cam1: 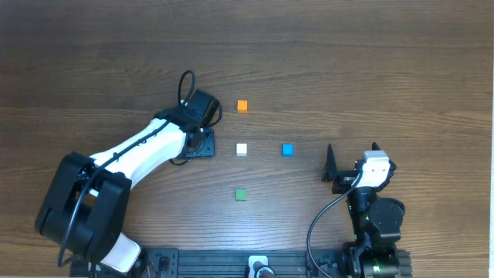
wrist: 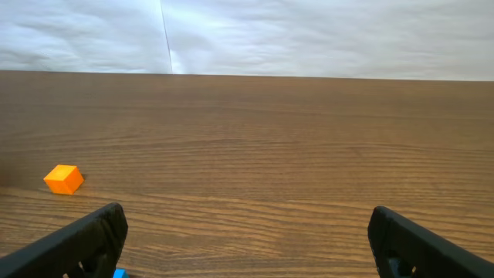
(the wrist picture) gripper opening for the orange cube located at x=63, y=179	4.1cm
